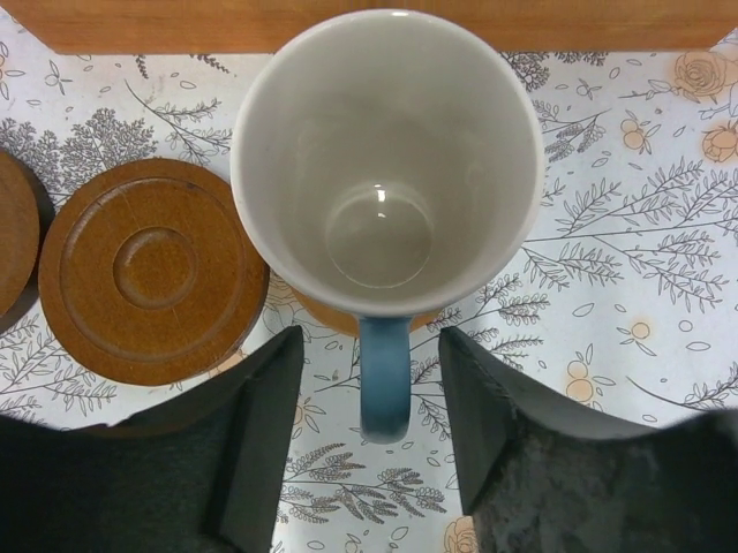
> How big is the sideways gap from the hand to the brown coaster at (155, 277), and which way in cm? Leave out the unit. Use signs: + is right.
-10.5
